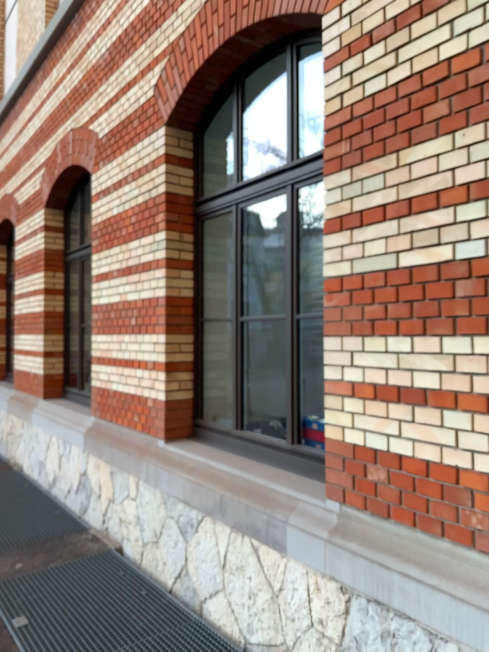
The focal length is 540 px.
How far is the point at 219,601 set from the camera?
10.4 ft

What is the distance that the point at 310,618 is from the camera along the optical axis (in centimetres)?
251

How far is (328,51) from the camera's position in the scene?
263 centimetres

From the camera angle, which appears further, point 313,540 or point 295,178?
point 295,178

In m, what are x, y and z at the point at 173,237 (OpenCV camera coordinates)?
(-0.54, -0.63, 4.14)

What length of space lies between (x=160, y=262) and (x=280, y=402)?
1.56 metres

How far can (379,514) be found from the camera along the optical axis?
234 cm

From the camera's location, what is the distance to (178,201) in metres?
4.14

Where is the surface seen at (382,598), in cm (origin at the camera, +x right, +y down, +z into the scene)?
(56, 113, 220)

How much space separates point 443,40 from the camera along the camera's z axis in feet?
6.90

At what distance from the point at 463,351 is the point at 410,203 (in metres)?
0.64

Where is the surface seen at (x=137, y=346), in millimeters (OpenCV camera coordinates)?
(-867, 225, 4438)

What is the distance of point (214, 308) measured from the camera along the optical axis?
4352mm

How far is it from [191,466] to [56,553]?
149 cm

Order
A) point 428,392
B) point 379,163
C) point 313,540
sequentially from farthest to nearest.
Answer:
1. point 313,540
2. point 379,163
3. point 428,392

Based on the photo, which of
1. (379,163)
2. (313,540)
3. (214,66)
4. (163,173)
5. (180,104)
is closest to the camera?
(379,163)

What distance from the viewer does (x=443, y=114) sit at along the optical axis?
2090 millimetres

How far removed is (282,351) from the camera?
3.26 m

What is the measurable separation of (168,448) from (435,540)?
7.28 feet

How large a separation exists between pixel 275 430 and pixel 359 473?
109 cm

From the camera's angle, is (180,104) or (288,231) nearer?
(288,231)

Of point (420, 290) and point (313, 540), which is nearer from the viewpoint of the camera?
point (420, 290)

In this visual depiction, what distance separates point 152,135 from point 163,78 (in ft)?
1.40
